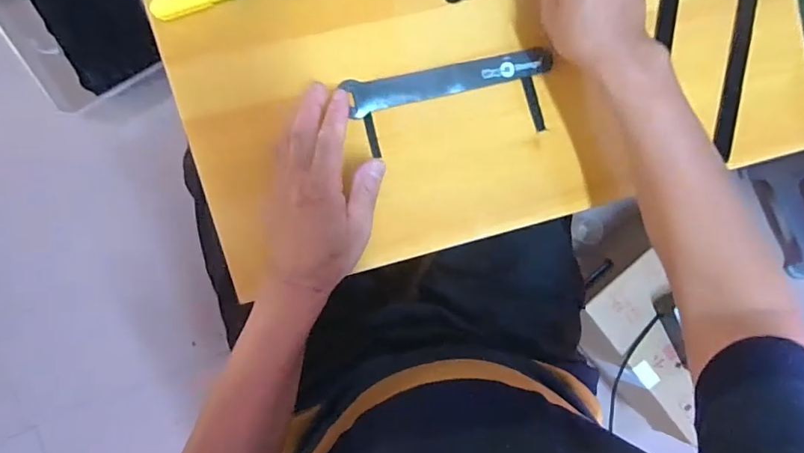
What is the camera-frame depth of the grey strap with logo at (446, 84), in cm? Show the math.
Edge pixels: (353, 99), (553, 65)
Actual size across the view ≈ 18.8 cm
Size in pixels = √((553 - 353)² + (99 - 65)²) = 203 px
Focal length ≈ 480 px
Depth = focal length × actual size / size in pixels = 480 × 18.8 / 203 = 44.5 cm
